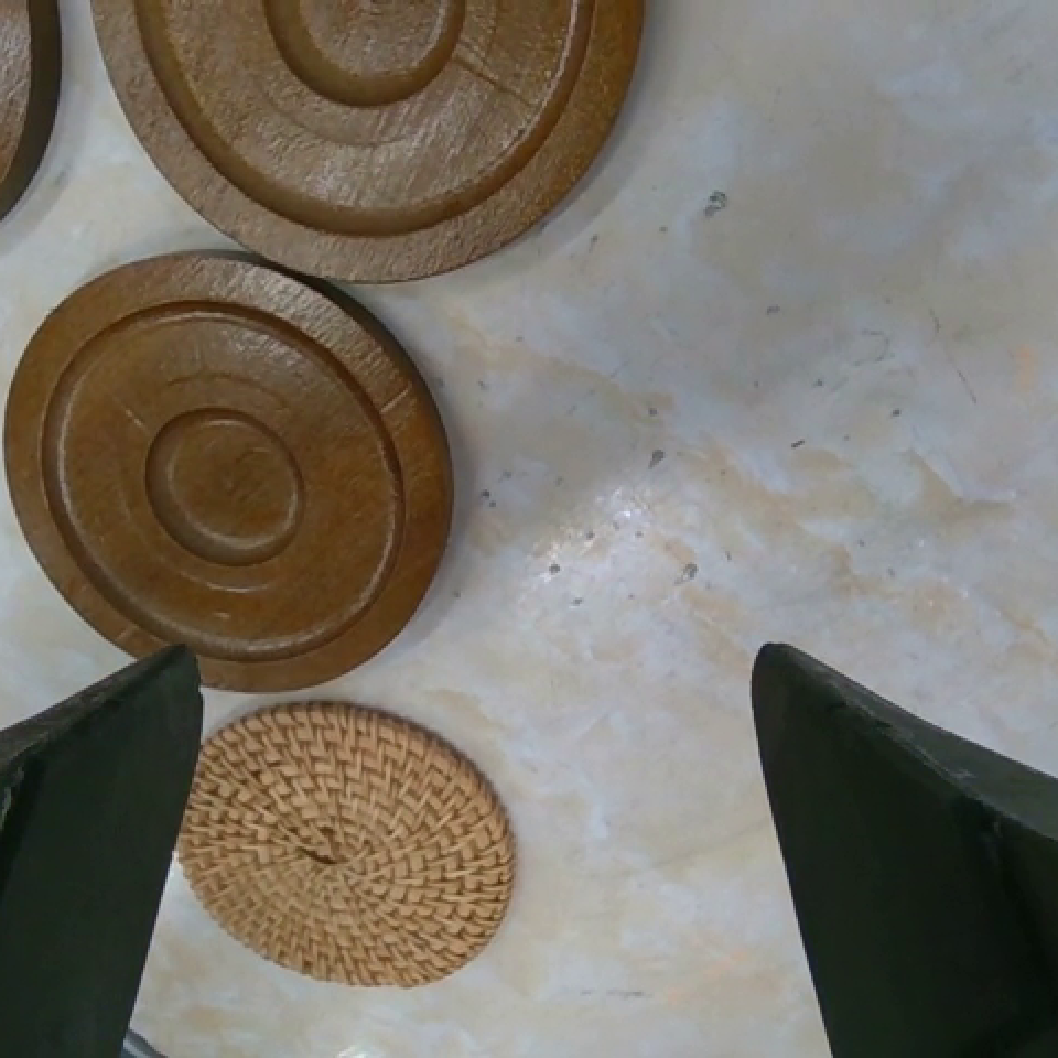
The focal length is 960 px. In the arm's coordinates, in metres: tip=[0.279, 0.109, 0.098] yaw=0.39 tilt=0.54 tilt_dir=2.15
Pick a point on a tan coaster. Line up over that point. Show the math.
Tan coaster: at (373, 133)
Where the gripper would land: (523, 501)
Offset right in the picture ~ -0.030 m
Offset up in the picture ~ 0.082 m
Picture right, in the arm's axes = (cos(yaw), sin(yaw)) = (cos(0.39), sin(0.39)) = (0.925, 0.380)
Picture up, in the arm's axes = (-sin(yaw), cos(yaw)) = (-0.380, 0.925)
Move = offset right * picture right + offset up * picture up = -0.030 * (0.925, 0.380) + 0.082 * (-0.380, 0.925) = (-0.059, 0.064) m
Goal = tip + move = (0.279, 0.109) + (-0.059, 0.064) = (0.220, 0.173) m
Distance to move = sqrt((-0.059)**2 + 0.064**2) = 0.087 m
Lined up already (within 0.02 m)? 0.087 >= 0.02, so no
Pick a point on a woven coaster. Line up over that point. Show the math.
Woven coaster: at (347, 838)
Where the gripper would land: (523, 501)
Offset right in the picture ~ -0.048 m
Offset up in the picture ~ -0.101 m
Picture right, in the arm's axes = (cos(yaw), sin(yaw)) = (cos(0.39), sin(0.39)) = (0.925, 0.380)
Picture up, in the arm's axes = (-sin(yaw), cos(yaw)) = (-0.380, 0.925)
Move = offset right * picture right + offset up * picture up = -0.048 * (0.925, 0.380) + (-0.101) * (-0.380, 0.925) = (-0.006, -0.112) m
Goal = tip + move = (0.279, 0.109) + (-0.006, -0.112) = (0.273, -0.003) m
Distance to move = sqrt((-0.006)**2 + (-0.112)**2) = 0.112 m
Lined up already (within 0.02 m)? 0.112 >= 0.02, so no
